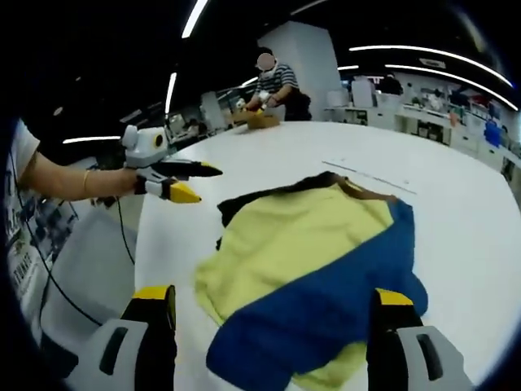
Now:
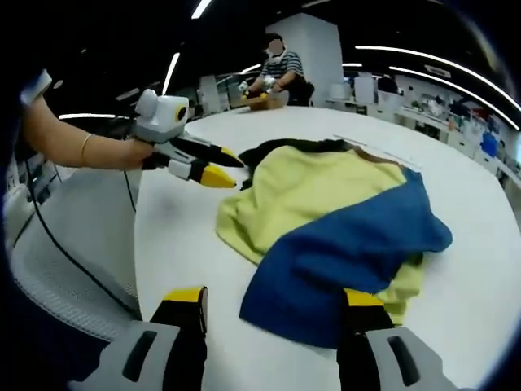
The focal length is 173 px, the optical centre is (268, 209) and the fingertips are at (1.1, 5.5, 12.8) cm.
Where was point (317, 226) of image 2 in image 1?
[270, 303]
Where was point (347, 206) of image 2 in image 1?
[309, 273]
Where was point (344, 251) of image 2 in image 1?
[291, 328]
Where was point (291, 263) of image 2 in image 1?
[242, 335]
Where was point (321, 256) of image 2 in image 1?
[270, 332]
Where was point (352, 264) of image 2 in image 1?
[297, 340]
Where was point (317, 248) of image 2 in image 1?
[265, 326]
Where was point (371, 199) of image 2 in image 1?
[342, 258]
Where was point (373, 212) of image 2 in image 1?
[336, 278]
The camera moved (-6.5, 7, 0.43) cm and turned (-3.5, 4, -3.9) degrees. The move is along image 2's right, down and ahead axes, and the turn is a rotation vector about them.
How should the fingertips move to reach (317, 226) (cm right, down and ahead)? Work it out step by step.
Same point in image 1: (270, 303)
Lens distortion: noticeable, but triangulation still works here
With the camera's turn undone = (270, 303) rotated by (3.5, -4, 3.9) degrees = (252, 290)
Disparity in x = 252 - 317 = -65 px
Pixels from centre = 252 - 268 = -16 px
Depth = (focal length * move right - pixels from centre * move ahead) / disparity = (173 * (-6.5) - (-16) * 0.43) / (-65) = (-1124.5 - (-6.88)) / (-65) = -1117.62 / (-65) = 17.2 cm
Right of the camera = (x - centre x) * depth / focal length = (317 - 268) * 17.2 / 173 = 4.9 cm
Down from the camera = (y - centre y) * depth / focal length = (226 - 209) * 17.2 / 173 = 1.7 cm
From the fingertips = (right, down, depth) - fingertips = (4.9, 1.7, 17.2) - (1.1, 5.5, 12.8) = (3.8, -3.8, 4.4) cm
Would the fingertips close on that exact spot? no
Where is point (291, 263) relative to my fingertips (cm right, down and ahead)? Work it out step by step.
Same point in image 1: (242, 335)
Lens distortion: too large to triangulate
Depth ~ 14.1 cm
Right of the camera ~ 1.9 cm
Down from the camera ~ 4.6 cm
From the fingertips = (right, down, depth) - fingertips = (1.9, 4.6, 14.1) - (1.1, 5.5, 12.8) = (0.8, -0.9, 1.3) cm
Would the fingertips close on that exact spot? maybe
